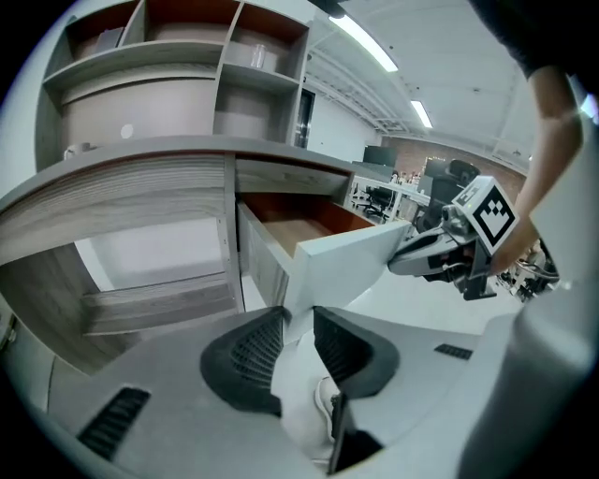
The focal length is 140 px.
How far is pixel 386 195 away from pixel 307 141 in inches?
89.70

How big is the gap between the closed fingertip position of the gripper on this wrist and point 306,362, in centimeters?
61.6

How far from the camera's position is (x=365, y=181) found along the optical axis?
7.013 feet

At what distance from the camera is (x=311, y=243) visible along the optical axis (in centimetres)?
9.6

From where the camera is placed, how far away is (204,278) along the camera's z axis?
44.7cm

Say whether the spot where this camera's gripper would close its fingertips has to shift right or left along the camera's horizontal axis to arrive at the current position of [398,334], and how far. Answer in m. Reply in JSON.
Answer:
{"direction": "right", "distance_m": 0.044}

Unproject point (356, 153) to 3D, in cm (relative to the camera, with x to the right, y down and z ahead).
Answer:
(178.5, -271.2, 390.2)

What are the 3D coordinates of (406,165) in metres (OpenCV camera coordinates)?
(3.512, -2.447, 3.677)

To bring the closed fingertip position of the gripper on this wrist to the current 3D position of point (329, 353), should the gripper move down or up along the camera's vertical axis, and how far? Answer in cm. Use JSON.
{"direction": "down", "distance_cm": 2.7}

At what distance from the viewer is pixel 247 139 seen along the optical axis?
10.0 centimetres

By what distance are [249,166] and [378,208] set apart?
11.613ft

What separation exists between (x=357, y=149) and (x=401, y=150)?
5.153ft

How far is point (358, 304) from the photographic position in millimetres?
799

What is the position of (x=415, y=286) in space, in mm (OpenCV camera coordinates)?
(877, 360, 871)

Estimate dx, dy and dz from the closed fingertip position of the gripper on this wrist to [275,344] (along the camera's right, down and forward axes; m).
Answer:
(-0.026, 0.027, -0.017)

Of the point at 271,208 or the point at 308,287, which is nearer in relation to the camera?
the point at 308,287

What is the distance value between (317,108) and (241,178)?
13.294 feet

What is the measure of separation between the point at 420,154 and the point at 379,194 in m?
2.874

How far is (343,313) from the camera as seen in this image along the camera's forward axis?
9.1cm

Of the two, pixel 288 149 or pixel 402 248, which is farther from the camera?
pixel 402 248

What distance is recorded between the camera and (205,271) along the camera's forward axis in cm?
45.3

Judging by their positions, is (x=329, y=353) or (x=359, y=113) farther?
(x=359, y=113)

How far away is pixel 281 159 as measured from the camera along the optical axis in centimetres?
17.0

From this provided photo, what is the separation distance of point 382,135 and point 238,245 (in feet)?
20.143

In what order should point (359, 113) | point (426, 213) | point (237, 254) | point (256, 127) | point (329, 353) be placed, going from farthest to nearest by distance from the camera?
point (359, 113) → point (426, 213) → point (256, 127) → point (237, 254) → point (329, 353)

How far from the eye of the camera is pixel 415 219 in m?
1.451

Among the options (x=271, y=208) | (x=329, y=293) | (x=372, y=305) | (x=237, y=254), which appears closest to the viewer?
(x=329, y=293)
